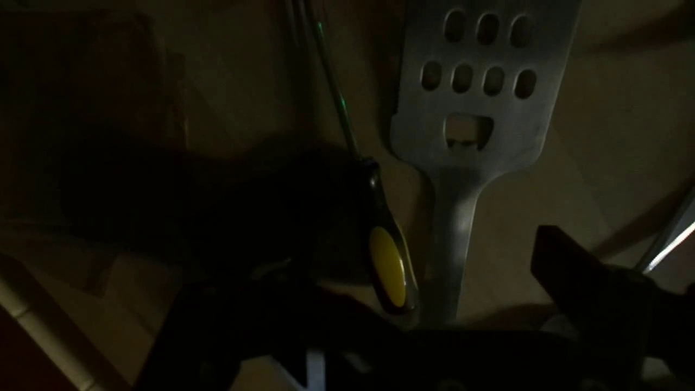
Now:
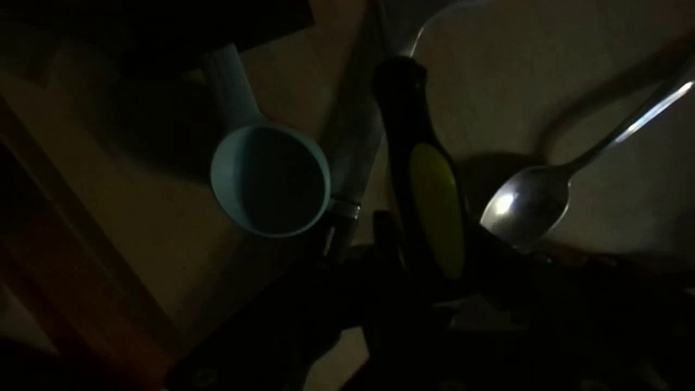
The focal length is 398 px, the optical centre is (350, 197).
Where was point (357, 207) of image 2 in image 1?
hidden
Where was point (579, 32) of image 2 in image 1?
[574, 205]
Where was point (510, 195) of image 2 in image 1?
hidden
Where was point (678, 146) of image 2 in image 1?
[680, 285]
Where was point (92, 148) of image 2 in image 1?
[142, 338]
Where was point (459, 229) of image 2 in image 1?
moved
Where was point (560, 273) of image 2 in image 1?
on the gripper
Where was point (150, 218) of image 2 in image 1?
out of view
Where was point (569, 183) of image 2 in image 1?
hidden
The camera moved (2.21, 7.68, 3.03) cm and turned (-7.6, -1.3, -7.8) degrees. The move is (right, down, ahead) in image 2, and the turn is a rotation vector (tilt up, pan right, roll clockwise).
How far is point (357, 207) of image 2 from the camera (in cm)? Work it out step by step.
Match in image 1: hidden, so can't triangulate
Depth ≈ 25.2 cm
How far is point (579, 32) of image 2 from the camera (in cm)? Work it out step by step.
Match in image 1: (574, 205)
Lens distortion: small
With the camera's turn undone = (574, 205) rotated by (7.6, 1.3, 7.8) degrees = (587, 183)
Parallax in y = 183 - 32 = 151 px
Pixels from centre = 183 - 197 = -14 px
Depth = (focal length × move down - pixels from centre × move ahead) / parallax = (398 × 7.68 - (-14) × 3.03) / 151 = (3056.64 - (-42.42)) / 151 = 3099.06 / 151 = 20.5 cm
